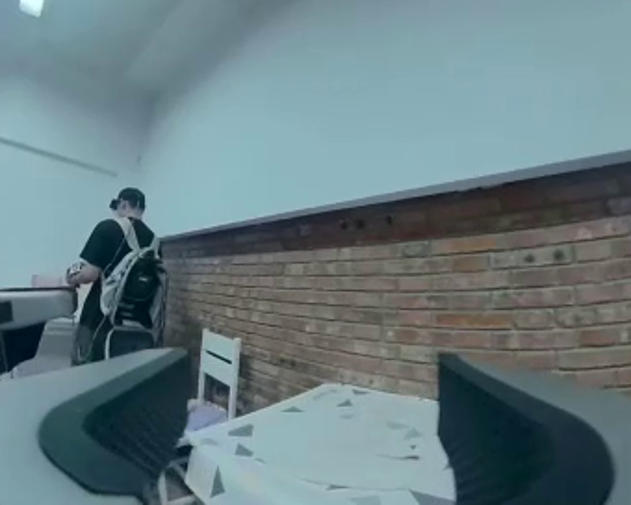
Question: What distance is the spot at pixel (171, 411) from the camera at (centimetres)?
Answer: about 7.7 centimetres

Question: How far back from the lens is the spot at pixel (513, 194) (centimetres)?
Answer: about 73.1 centimetres

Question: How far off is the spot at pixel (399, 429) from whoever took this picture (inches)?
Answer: about 26.4 inches

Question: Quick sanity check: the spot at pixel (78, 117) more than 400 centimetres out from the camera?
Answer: no

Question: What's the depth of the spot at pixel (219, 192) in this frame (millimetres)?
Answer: about 1460 millimetres

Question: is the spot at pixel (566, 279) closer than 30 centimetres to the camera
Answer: no

